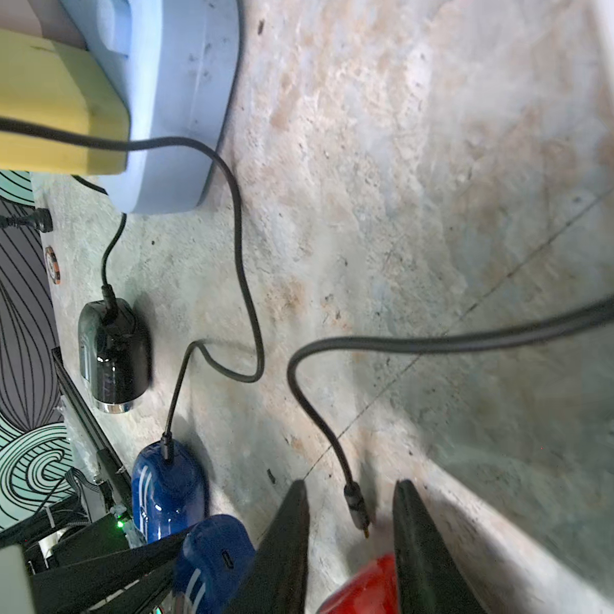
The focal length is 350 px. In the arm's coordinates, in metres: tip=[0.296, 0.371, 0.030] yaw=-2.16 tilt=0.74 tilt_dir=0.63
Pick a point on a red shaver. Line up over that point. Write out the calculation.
Red shaver: at (355, 585)
Where the gripper would land: (391, 459)
Offset right in the image ≈ 0.000 m
Offset up in the image ≈ -0.031 m
Image right, in the arm's axes = (cos(yaw), sin(yaw)) = (cos(-2.16), sin(-2.16)) = (-0.556, -0.831)
Image up, in the arm's axes = (-sin(yaw), cos(yaw)) = (0.831, -0.556)
Move = offset right * image right + offset up * image up = 0.000 * (-0.556, -0.831) + (-0.031) * (0.831, -0.556) = (-0.026, 0.017) m
New position = tip + move = (0.296, 0.371) + (-0.026, 0.017) = (0.270, 0.388) m
Length of the move = sqrt((-0.026)^2 + 0.017^2) = 0.031 m
Lined up before the move (within 0.02 m)? 0.031 >= 0.02, so no
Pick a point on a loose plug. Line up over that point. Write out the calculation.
Loose plug: at (356, 505)
Where the gripper would land: (391, 459)
Offset right in the image ≈ -0.012 m
Offset up in the image ≈ -0.021 m
Image right, in the arm's axes = (cos(yaw), sin(yaw)) = (cos(-2.16), sin(-2.16)) = (-0.556, -0.831)
Image up, in the arm's axes = (-sin(yaw), cos(yaw)) = (0.831, -0.556)
Move = offset right * image right + offset up * image up = -0.012 * (-0.556, -0.831) + (-0.021) * (0.831, -0.556) = (-0.011, 0.022) m
New position = tip + move = (0.296, 0.371) + (-0.011, 0.022) = (0.285, 0.393) m
Length of the move = sqrt((-0.011)^2 + 0.022^2) = 0.025 m
Lined up before the move (within 0.02 m)? 0.025 >= 0.02, so no
